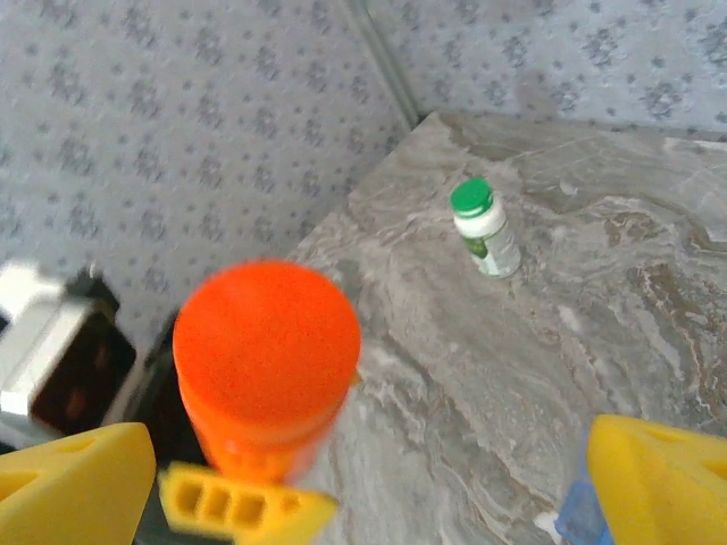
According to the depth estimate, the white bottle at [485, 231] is 43 cm from the camera.
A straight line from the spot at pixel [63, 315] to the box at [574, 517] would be 33 cm long.
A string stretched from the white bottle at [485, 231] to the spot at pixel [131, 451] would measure 39 cm.
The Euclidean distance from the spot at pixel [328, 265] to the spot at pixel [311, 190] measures 19 cm.
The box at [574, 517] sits 30 cm from the camera.
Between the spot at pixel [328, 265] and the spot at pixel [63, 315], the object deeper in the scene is the spot at pixel [328, 265].
